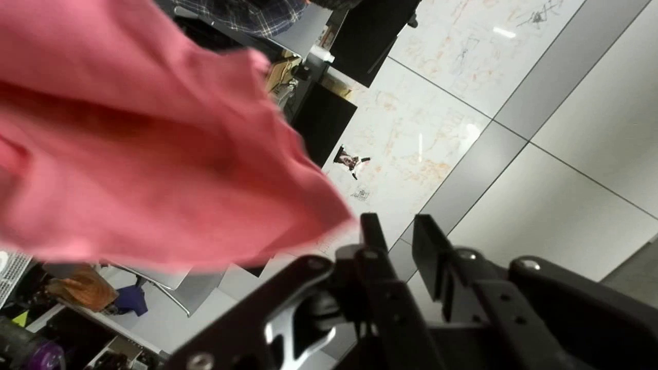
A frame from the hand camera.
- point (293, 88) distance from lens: 2.705 m
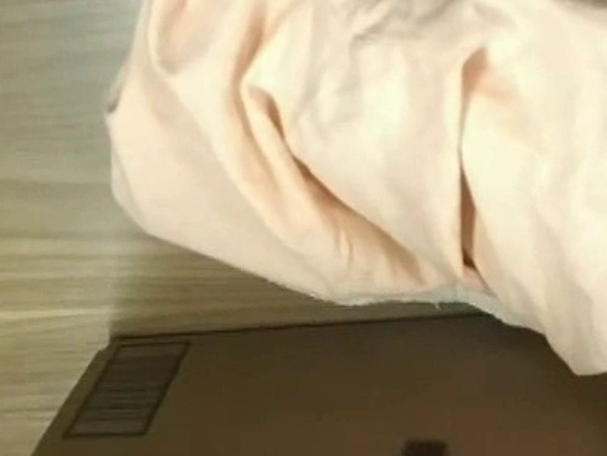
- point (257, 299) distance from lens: 0.560 m
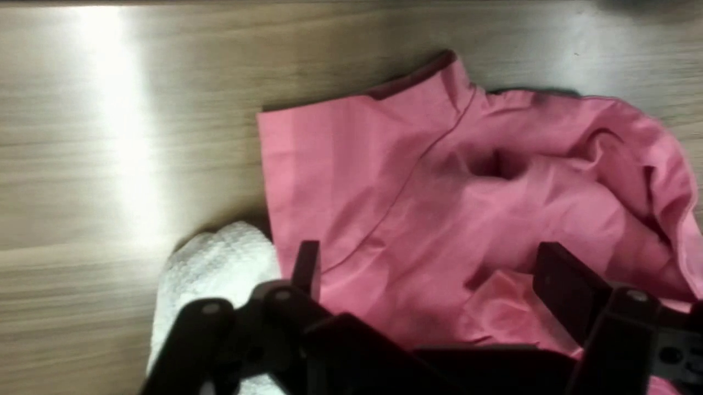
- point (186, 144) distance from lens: 0.193 m
